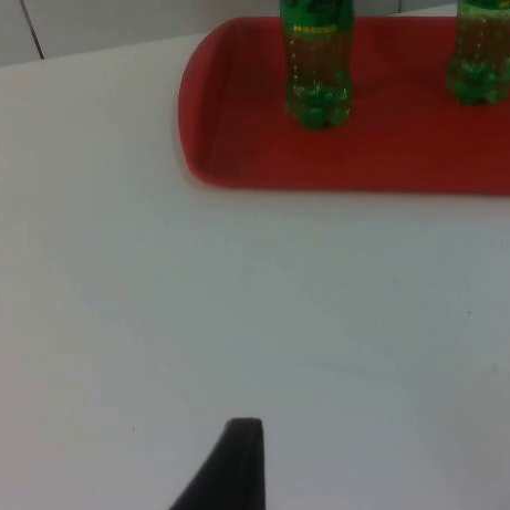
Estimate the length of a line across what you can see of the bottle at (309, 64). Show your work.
Physical size: about 5.2 cm
Endpoints: (288, 64), (349, 64)
Size in the image = 349 - 288 = 61 px
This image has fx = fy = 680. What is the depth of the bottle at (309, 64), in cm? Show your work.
Distance = focal length * physical size / size in the image = 680 * 5.2 / 61 = 58.0 cm
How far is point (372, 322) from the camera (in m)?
0.487
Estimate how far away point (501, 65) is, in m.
0.607
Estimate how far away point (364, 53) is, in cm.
69.3
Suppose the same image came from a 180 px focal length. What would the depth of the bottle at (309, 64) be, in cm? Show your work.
Distance = focal length * physical size / size in the image = 180 * 5.2 / 61 = 15.3 cm
